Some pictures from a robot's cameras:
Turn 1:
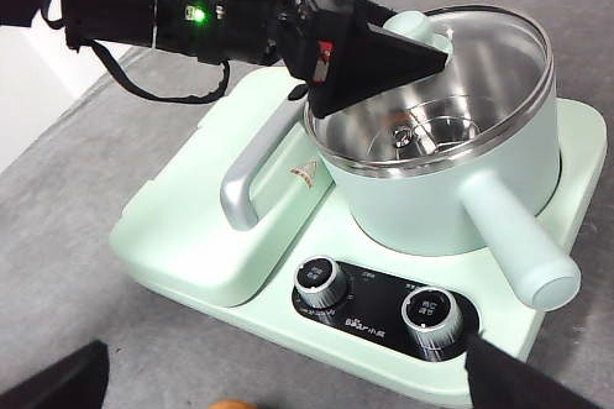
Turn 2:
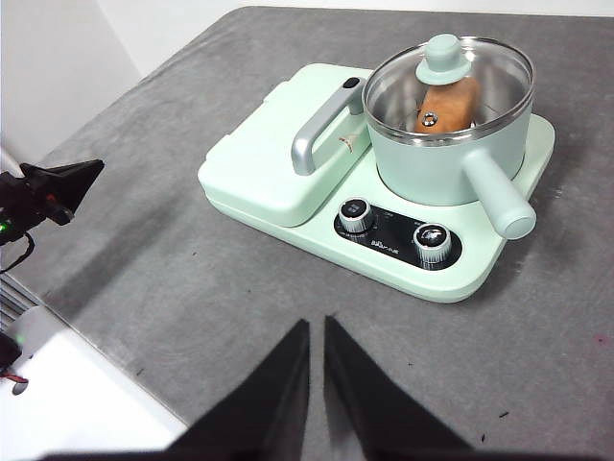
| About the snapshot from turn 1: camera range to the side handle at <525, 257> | 276mm |
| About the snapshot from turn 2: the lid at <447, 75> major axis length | 152mm |
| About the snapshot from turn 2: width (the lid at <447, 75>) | 99mm |
